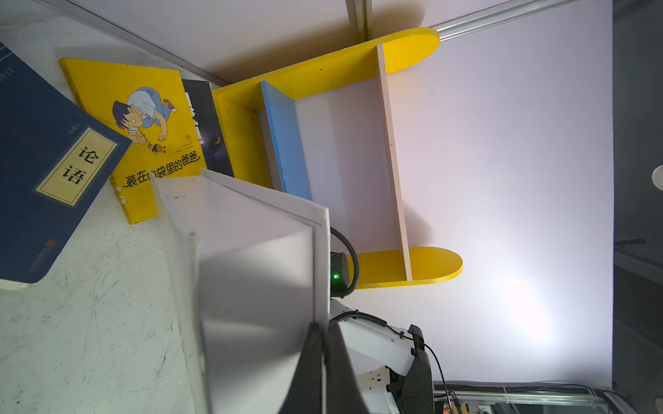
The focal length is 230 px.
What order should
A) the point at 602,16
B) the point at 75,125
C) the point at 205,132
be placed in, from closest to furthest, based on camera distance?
the point at 75,125
the point at 205,132
the point at 602,16

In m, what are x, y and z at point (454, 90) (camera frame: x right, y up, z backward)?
(0.357, 0.292, -0.644)

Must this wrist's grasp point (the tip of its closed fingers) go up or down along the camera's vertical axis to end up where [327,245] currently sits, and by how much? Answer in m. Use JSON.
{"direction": "up", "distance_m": 0.036}

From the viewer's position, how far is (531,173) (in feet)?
2.117

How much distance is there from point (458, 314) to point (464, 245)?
0.720 ft

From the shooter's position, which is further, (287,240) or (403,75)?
(403,75)

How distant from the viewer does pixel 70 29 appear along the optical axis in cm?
30.8

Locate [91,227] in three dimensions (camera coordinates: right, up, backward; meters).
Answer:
(-0.302, -0.029, -0.301)

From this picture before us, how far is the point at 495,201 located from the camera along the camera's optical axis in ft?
2.219

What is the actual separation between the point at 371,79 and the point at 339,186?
308 mm

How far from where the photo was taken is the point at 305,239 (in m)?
0.091

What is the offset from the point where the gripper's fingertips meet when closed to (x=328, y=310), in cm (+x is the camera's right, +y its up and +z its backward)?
(0.2, 1.1, 0.1)

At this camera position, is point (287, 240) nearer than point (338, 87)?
Yes

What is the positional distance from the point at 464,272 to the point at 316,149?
1.940ft

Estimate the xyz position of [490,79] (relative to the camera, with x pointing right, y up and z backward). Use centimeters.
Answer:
(44.2, 31.1, -62.3)

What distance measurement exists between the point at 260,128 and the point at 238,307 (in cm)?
76.9

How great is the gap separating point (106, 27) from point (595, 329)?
52.28 inches

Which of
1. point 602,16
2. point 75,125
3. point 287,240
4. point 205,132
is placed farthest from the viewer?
point 602,16

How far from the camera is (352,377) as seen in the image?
0.066 meters

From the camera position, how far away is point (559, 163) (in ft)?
2.062

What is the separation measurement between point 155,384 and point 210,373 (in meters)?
0.393

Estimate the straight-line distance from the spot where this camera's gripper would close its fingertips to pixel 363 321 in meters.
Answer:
0.401

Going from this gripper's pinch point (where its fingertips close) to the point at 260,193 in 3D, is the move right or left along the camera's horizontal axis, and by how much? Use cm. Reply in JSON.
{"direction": "left", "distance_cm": 4.0}

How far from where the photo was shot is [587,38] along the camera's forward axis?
56.9 centimetres

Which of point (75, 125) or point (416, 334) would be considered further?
point (416, 334)

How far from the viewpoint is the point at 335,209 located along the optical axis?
77.3 centimetres

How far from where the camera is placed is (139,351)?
13.18 inches
